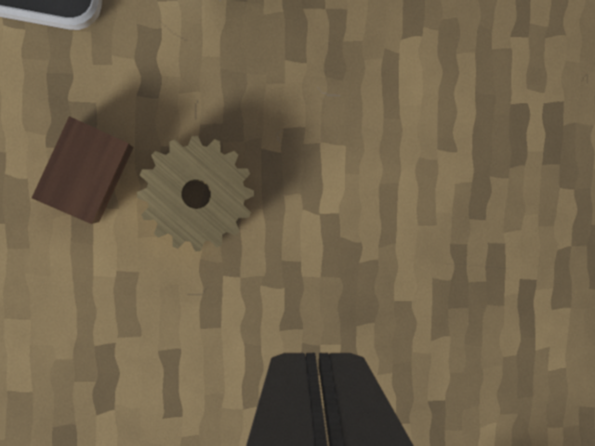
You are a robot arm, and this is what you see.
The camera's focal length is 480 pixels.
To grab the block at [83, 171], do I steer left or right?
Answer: left
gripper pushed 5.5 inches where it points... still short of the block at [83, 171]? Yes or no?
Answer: no
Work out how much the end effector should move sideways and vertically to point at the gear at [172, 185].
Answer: 1.8 inches to the left, 0.3 inches up
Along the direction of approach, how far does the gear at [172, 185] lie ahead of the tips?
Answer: 3.3 inches
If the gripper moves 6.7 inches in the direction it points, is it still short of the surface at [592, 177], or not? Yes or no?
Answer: no
